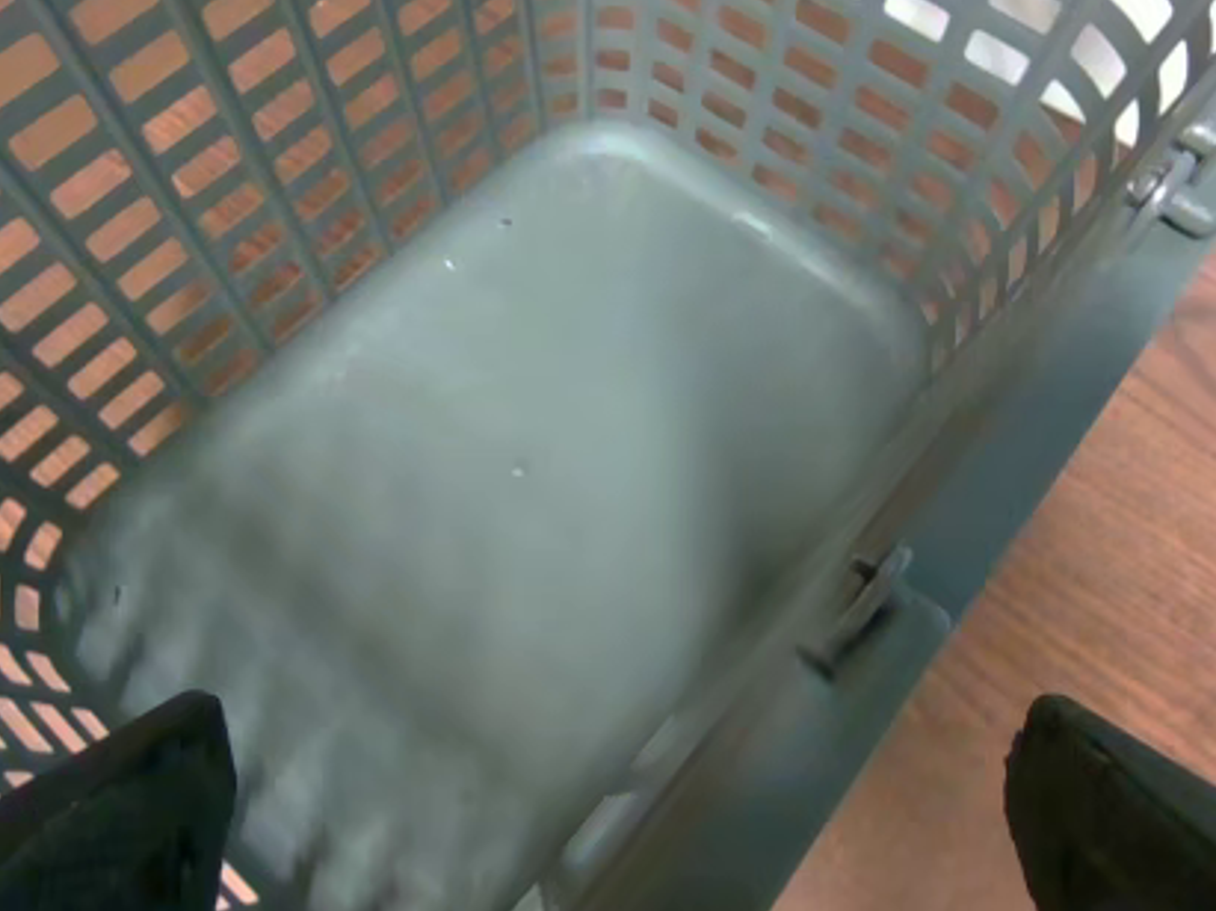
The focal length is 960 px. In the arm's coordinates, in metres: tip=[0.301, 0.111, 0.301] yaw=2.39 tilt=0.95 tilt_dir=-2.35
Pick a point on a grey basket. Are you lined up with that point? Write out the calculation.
Grey basket: pixel (702, 184)
Spot straight below the gripper: (582, 879)
Error right in the image: about 0.053 m
Error up in the image: about 0.319 m
Image right, in the arm's axes = (cos(yaw), sin(yaw)) = (cos(2.39), sin(2.39)) = (-0.731, 0.683)
Image up, in the arm's axes = (-sin(yaw), cos(yaw)) = (-0.683, -0.731)
Move = error right * image right + error up * image up = 0.053 * (-0.731, 0.683) + 0.319 * (-0.683, -0.731) = (-0.257, -0.197) m
Target = tip + move = (0.301, 0.111) + (-0.257, -0.197) = (0.044, -0.086) m
Distance to move = sqrt((-0.257)^2 + (-0.197)^2) = 0.324 m
Lined up (within 0.02 m)? 0.324 >= 0.02, so no
